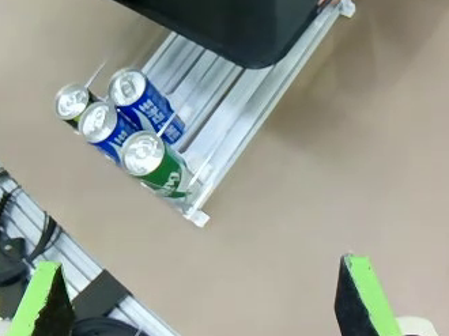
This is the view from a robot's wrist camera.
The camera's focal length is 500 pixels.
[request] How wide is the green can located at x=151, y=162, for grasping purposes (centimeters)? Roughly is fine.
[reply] 5 cm.
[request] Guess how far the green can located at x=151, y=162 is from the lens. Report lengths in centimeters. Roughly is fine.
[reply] 52 cm.
